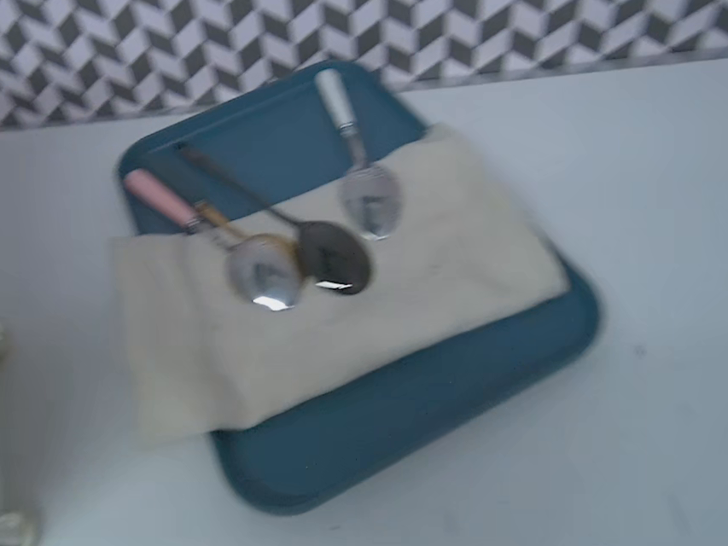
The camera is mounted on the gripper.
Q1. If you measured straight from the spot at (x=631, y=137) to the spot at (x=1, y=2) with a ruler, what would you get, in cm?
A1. 48.3 centimeters

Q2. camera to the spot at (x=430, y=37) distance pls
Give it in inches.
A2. 18.7 inches

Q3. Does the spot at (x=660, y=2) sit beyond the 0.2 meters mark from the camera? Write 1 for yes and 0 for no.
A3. 1

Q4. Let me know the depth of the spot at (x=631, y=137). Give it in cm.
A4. 43.1 centimeters

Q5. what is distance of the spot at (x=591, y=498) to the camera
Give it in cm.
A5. 29.3 centimeters

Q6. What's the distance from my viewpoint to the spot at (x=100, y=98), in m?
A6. 0.480 meters

